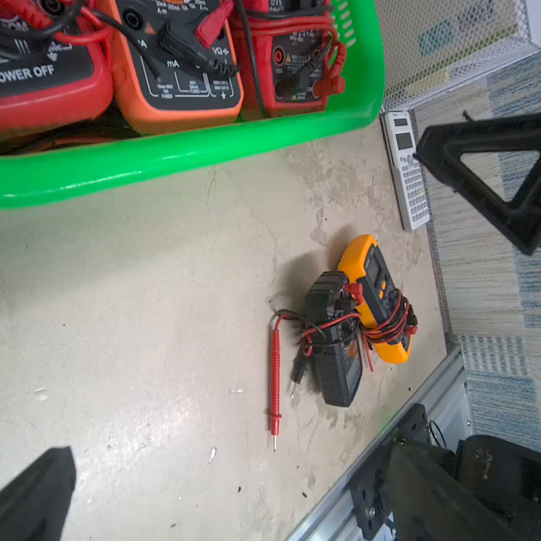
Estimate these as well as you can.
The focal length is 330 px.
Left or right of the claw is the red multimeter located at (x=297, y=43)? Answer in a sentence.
The lateral correction needed for the red multimeter located at (x=297, y=43) is to the right.
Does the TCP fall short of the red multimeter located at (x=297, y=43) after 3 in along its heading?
yep
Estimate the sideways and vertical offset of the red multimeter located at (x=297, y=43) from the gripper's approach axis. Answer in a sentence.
The in-plane displacement from the gripper axis to the red multimeter located at (x=297, y=43) amounts to 1.7 in to the right and 4.6 in up.
